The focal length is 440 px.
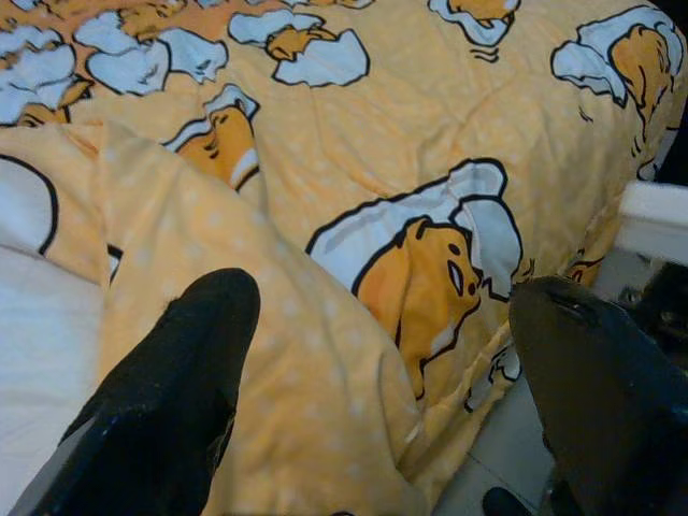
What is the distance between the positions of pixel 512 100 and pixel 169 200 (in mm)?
383

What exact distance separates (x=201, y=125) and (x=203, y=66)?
13.0 centimetres

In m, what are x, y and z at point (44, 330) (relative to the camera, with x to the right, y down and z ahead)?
(-0.220, 0.049, 0.319)

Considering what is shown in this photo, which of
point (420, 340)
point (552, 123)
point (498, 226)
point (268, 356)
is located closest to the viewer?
point (268, 356)

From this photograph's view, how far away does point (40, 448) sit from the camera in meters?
0.272

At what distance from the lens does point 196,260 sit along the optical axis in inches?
11.14

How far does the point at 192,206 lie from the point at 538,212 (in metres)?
0.334

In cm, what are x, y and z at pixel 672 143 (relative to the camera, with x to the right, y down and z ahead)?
(56.4, -20.8, 75.4)

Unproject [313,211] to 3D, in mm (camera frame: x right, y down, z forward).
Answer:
(-29, -44, 379)

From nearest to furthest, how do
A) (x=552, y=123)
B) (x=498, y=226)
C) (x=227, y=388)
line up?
(x=227, y=388) < (x=498, y=226) < (x=552, y=123)

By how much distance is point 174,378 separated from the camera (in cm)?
6.3

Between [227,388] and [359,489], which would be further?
[359,489]

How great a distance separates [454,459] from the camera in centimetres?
55.3

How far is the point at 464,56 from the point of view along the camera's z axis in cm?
53.7

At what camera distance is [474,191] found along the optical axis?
0.414 metres

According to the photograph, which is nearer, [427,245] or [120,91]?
[427,245]

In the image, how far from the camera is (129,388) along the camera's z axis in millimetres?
61

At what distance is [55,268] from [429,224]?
1.019ft

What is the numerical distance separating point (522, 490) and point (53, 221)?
85.1 centimetres

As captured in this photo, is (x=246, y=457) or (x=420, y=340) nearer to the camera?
(x=246, y=457)

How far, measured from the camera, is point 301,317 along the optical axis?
0.285 meters

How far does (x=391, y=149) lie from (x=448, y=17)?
0.298 meters

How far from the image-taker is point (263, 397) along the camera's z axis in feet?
0.904
